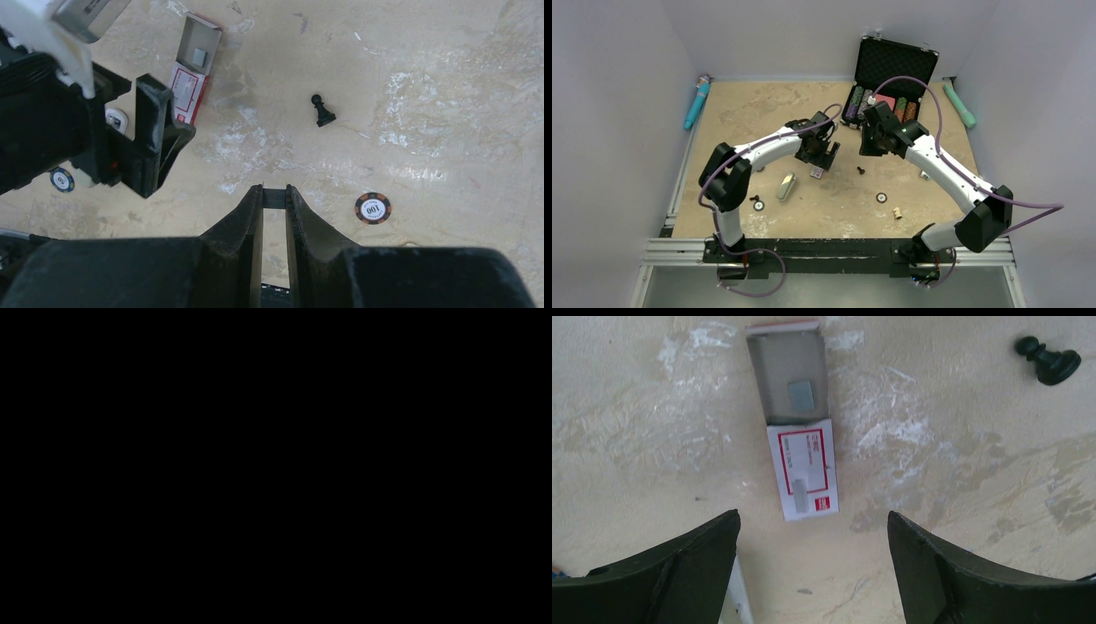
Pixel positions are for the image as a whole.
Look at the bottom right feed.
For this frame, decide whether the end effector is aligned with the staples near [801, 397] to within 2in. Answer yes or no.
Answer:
yes
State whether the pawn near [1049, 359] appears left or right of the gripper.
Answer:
right
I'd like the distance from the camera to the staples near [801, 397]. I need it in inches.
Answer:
about 6.2in
